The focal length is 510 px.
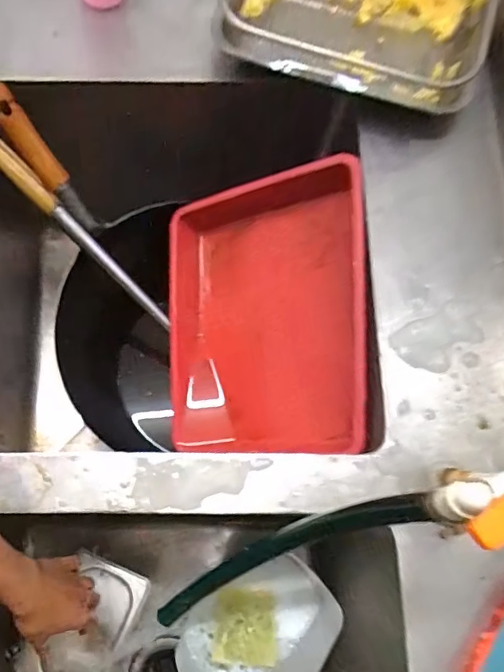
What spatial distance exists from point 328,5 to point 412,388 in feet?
1.552

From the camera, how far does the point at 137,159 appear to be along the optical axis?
2.370 feet

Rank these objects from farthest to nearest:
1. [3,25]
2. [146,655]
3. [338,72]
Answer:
[3,25], [146,655], [338,72]

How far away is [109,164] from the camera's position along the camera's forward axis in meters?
0.725

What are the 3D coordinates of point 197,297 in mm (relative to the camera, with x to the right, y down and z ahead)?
(-83, -51, 746)

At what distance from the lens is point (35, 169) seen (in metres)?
0.638

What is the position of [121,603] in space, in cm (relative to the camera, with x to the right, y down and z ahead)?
(-17.6, 36.3, 62.6)

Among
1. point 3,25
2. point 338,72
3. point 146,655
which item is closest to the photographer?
point 338,72

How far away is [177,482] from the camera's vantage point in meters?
0.484

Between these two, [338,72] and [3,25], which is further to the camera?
[3,25]

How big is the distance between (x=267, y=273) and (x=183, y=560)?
44.8cm

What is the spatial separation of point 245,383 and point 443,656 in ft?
1.277

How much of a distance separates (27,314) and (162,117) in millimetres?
342

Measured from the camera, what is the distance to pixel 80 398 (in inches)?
33.24

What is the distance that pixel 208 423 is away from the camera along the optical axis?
718 millimetres

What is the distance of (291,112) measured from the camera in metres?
0.664

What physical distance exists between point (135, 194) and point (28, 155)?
0.168 metres

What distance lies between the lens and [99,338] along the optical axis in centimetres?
80.7

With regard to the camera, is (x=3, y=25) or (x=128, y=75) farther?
(x=3, y=25)

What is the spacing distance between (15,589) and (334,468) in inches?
13.22

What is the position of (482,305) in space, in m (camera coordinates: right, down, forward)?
(0.238, -0.025, 0.600)

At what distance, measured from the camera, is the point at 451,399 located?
22.11 inches
